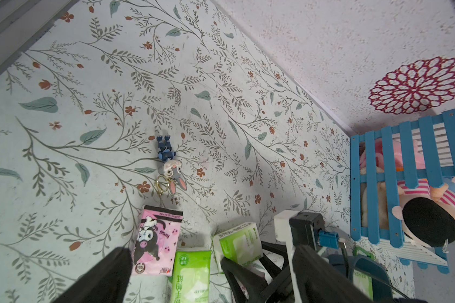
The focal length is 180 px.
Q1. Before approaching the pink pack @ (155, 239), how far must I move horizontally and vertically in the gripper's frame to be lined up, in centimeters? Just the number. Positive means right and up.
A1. -7.7, -10.3

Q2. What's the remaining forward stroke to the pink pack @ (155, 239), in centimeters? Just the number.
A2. 9.3

